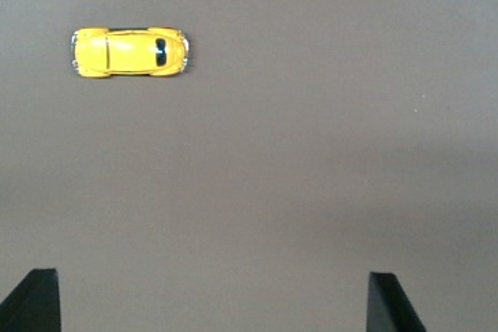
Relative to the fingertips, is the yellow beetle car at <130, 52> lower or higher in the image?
higher
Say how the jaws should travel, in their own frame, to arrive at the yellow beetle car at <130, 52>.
left by 10.0 cm, up by 5.8 cm, forward by 33.7 cm
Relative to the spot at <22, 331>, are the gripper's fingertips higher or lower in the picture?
higher
